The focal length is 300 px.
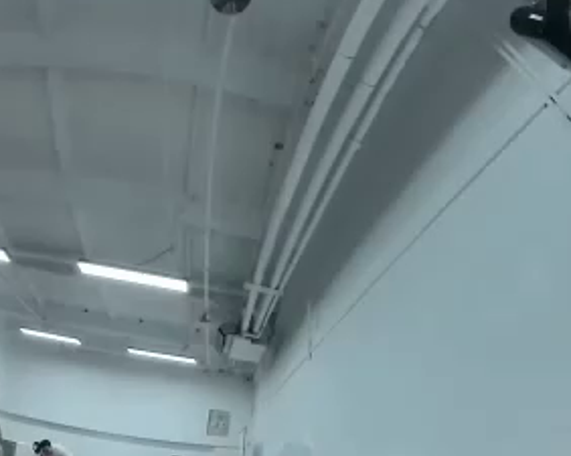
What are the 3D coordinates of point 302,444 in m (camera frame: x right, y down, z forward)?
(0.067, 1.661, 1.972)

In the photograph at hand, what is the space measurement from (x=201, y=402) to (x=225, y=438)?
82.1cm

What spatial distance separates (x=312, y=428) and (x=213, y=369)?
399.9 centimetres

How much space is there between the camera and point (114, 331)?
5.110 m

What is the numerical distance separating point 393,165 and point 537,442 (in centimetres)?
177.2

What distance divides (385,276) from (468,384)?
2.896 ft

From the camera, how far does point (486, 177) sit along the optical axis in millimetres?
1028

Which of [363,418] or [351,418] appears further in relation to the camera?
[351,418]

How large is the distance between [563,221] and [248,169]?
2886 mm

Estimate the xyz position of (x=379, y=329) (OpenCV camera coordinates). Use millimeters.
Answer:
(489, 516, 1484)

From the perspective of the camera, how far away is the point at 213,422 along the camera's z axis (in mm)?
4833

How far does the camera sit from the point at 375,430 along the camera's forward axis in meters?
1.185

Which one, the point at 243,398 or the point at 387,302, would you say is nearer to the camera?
the point at 387,302

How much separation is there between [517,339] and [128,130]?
3.388 m

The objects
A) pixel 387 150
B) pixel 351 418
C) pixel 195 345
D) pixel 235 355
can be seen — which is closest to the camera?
pixel 351 418

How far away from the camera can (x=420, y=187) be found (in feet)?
5.039

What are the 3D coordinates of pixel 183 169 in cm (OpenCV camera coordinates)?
(-102.6, -61.5, 327.4)

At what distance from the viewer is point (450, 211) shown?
119.6cm

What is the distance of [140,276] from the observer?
312.4 cm

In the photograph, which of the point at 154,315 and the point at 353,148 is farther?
the point at 154,315

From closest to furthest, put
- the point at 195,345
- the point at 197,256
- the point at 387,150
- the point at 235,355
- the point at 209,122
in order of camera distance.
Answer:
the point at 387,150 → the point at 209,122 → the point at 197,256 → the point at 235,355 → the point at 195,345

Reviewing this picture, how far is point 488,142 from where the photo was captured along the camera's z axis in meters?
1.081

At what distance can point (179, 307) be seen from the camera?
481.9 cm
